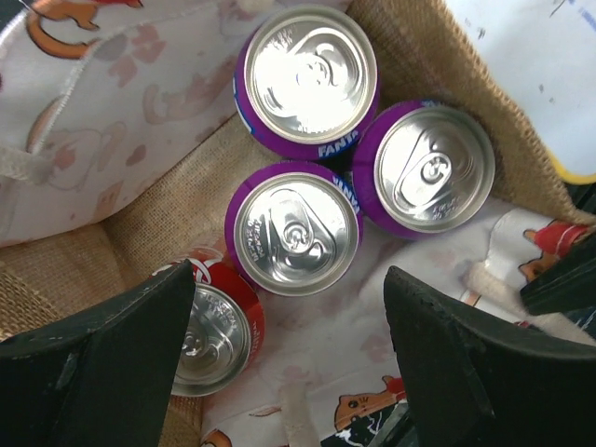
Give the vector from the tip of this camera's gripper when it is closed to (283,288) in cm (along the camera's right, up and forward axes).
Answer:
(-0.2, -0.8, 1.0)

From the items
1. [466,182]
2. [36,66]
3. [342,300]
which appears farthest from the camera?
[342,300]

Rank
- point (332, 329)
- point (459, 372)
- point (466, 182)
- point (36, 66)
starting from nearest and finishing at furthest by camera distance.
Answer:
point (459, 372)
point (36, 66)
point (466, 182)
point (332, 329)

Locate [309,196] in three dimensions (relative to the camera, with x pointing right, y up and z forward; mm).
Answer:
(8, 12, 155)

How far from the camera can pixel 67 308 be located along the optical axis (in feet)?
0.491

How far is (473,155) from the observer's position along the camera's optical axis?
15.4cm

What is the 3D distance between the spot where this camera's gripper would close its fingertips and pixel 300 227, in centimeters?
2.0

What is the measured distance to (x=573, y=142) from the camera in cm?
23.8

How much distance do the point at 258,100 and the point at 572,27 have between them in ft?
0.650

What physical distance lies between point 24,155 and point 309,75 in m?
0.106

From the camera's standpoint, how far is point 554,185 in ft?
0.430

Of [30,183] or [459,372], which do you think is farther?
[30,183]

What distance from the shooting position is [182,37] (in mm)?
157

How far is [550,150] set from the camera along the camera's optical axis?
0.245 m

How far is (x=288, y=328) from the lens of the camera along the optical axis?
23.7 cm

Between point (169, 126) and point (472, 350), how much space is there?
0.647 ft

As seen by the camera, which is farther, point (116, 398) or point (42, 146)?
point (42, 146)

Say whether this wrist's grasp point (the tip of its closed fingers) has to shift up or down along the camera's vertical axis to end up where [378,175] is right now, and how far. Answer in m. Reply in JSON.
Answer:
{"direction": "up", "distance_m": 0.041}

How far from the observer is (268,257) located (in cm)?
15.8

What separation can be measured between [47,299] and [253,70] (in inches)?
4.85

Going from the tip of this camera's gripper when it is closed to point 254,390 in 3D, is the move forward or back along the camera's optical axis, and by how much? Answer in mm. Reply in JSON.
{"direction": "forward", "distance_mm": 30}

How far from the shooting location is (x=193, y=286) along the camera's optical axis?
15.0cm

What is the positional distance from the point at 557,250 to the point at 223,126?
0.669 feet

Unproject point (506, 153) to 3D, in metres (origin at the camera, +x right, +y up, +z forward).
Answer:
(0.085, 0.029, 0.143)

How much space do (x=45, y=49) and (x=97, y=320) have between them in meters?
0.089

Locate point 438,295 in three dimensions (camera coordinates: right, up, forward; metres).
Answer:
(0.043, -0.020, 0.107)

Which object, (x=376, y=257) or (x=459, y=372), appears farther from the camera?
(x=376, y=257)
